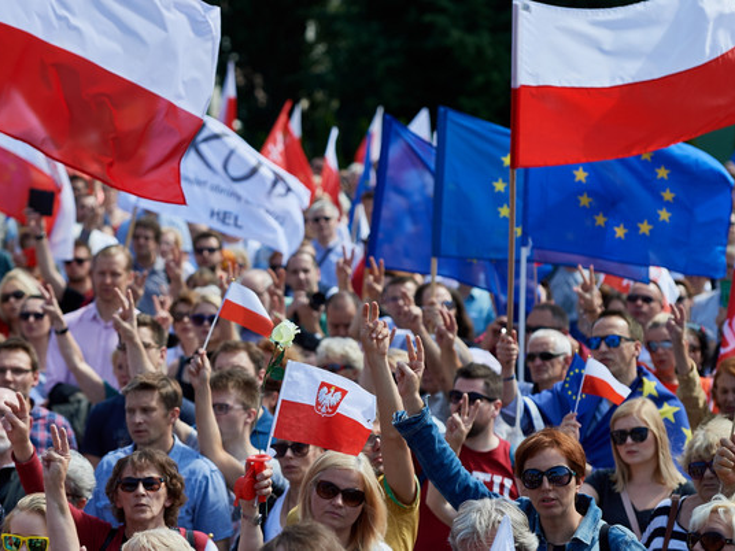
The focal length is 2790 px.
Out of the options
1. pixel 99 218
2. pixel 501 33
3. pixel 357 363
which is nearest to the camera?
pixel 357 363

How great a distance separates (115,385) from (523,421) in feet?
12.8

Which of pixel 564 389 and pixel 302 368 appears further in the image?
pixel 564 389

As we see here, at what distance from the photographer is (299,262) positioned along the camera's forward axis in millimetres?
21122

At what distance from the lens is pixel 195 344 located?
18.7m

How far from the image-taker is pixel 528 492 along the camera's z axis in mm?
11138

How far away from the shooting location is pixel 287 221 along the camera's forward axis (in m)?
21.0

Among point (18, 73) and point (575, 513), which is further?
point (18, 73)

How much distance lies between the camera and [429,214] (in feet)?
69.7

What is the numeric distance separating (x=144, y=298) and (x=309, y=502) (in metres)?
11.4

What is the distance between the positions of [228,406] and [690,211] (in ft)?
16.4

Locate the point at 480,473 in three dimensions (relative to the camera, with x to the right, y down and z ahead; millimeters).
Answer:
(552, 967, 13614)

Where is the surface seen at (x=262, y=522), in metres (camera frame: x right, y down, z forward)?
(-0.48, 1.14, 12.84)

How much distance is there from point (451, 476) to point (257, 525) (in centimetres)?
90

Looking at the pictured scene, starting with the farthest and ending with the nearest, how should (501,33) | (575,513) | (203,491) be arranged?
(501,33)
(203,491)
(575,513)

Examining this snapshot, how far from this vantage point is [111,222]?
94.5ft

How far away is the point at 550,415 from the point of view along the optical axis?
614 inches

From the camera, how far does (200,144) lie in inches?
823

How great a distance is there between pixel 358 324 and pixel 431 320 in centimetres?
53

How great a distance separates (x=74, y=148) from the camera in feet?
47.3

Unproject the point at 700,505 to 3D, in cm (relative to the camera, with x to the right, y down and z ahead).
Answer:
(145, 100, 1214)

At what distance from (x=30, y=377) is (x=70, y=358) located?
0.98 metres

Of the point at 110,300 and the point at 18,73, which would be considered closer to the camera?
the point at 18,73
